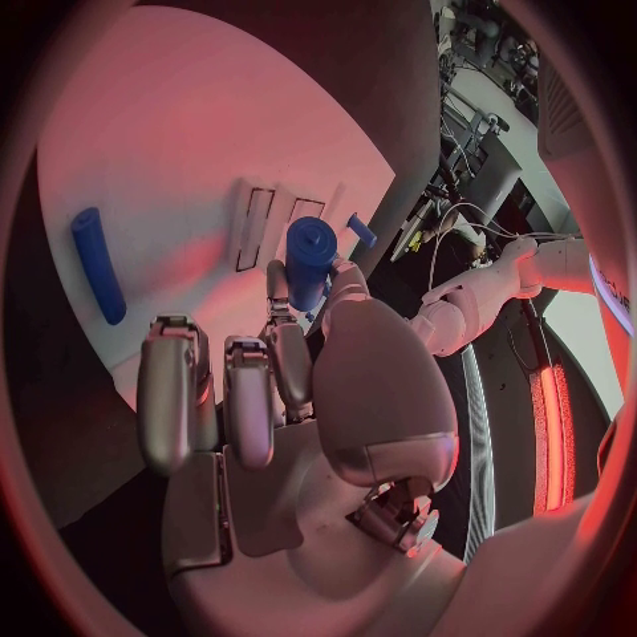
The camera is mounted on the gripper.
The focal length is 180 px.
does the camera sit more than 6.2 cm from point (328, 169)
True or false?

True.

Which one is more distant from the lens: point (246, 239) or point (386, 163)? Use a full sentence.

Of point (246, 239) and point (386, 163), the more remote from the camera is point (386, 163).

Looking from the camera, how much further away is point (377, 162) than point (175, 260)? Use a full sentence.

Point (377, 162) is more remote from the camera than point (175, 260) by 10 cm.

Is the gap between the camera and point (325, 193) smaller than 33 cm? True or false?

True.

